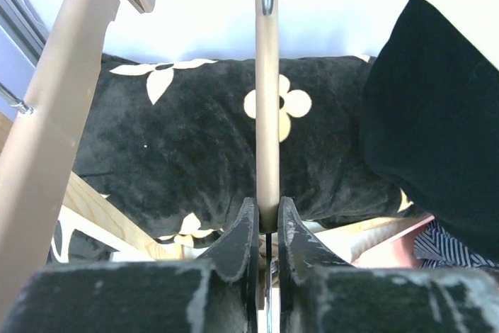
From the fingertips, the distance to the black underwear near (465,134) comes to 22.5 centimetres.
